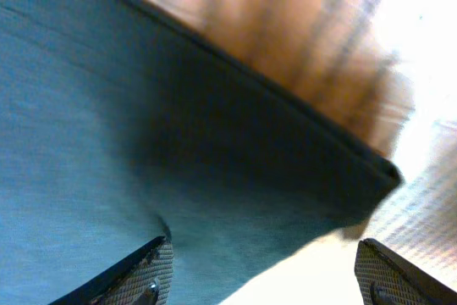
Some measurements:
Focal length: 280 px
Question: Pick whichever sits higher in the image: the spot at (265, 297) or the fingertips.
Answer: The fingertips are higher in the image.

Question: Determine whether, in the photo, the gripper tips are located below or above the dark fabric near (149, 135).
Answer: The gripper tips appear below the dark fabric near (149, 135) in the photo.

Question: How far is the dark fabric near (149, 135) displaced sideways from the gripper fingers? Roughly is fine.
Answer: For the dark fabric near (149, 135): 3 cm left.

